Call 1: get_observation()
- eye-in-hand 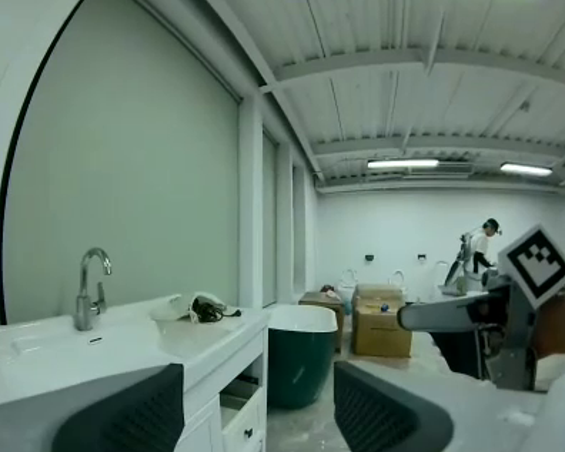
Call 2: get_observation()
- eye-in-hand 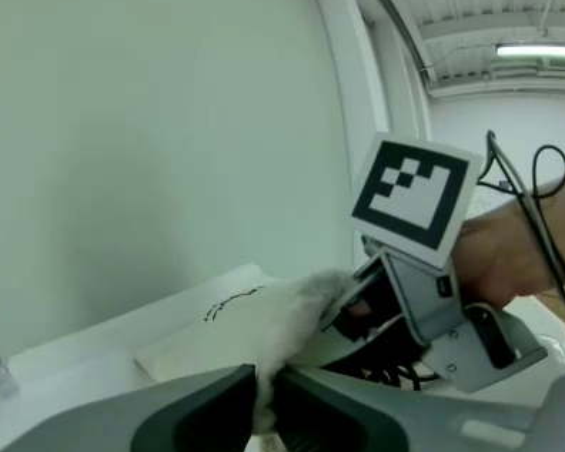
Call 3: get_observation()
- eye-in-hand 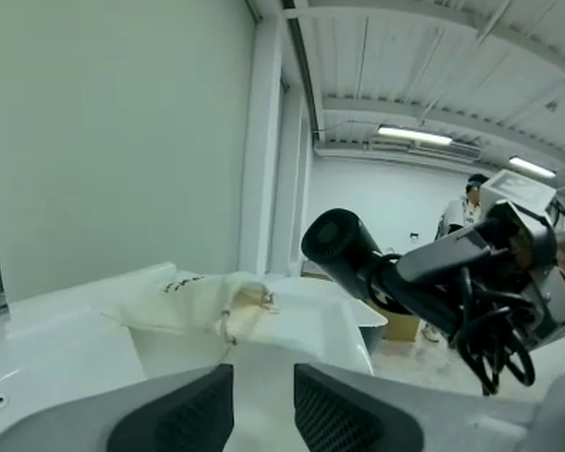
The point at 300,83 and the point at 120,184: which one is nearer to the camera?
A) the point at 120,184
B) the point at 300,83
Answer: A
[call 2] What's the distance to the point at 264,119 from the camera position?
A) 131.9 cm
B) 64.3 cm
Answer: B
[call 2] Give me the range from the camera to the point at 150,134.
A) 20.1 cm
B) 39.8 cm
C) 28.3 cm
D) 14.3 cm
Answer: B
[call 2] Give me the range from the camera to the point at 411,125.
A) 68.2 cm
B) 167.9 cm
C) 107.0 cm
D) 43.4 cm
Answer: B
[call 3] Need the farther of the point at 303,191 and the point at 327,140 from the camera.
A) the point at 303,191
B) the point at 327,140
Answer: B
